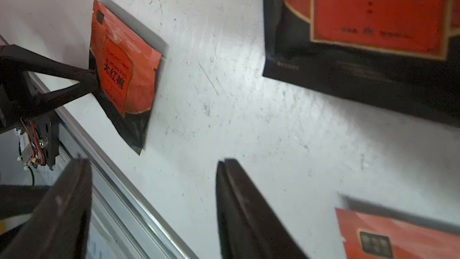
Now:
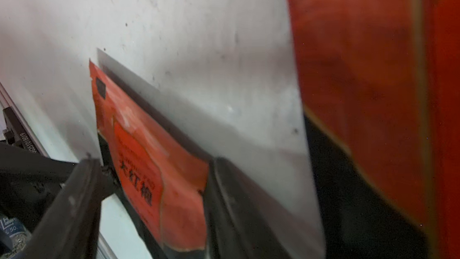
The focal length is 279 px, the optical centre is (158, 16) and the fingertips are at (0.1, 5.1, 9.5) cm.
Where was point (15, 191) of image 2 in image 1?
[24, 78]
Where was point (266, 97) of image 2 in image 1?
out of view
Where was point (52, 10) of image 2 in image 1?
out of view
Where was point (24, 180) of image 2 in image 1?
[35, 70]
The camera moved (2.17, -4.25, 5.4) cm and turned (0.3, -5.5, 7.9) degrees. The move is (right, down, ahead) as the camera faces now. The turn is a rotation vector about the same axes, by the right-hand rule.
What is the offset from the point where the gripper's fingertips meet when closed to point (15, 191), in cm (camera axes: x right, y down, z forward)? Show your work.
In image 1: (24, 78)
Lens distortion: small
With the camera's turn undone = (24, 78) rotated by (-0.3, 5.5, -7.9) degrees = (65, 93)
Disparity in y = 93 - 191 = -98 px
Pixels from centre = 93 - 16 = 77 px
Depth = (focal length × move down - pixels from centre × move ahead) / disparity = (279 × (-4.25) - 77 × 5.4) / (-98) = (-1185.75 - 415.8) / (-98) = -1601.55 / (-98) = 16.3 cm
Right of the camera ≈ -8.3 cm
Down from the camera ≈ 9.4 cm
Offset = (right, down, depth) - fingertips = (-8.3, 9.4, 16.3) - (0.1, 5.1, 9.5) = (-8.4, 4.3, 6.8) cm
Between the fingers? no
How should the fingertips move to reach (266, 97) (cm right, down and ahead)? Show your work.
In image 1: out of view, so can't triangulate
Depth by eye ≈ 7.5 cm
Right of the camera ≈ 2.9 cm
Down from the camera ≈ 2.0 cm
Offset = (right, down, depth) - fingertips = (2.9, 2.0, 7.5) - (0.1, 5.1, 9.5) = (2.8, -3.1, -2.0) cm
Between the fingers? no
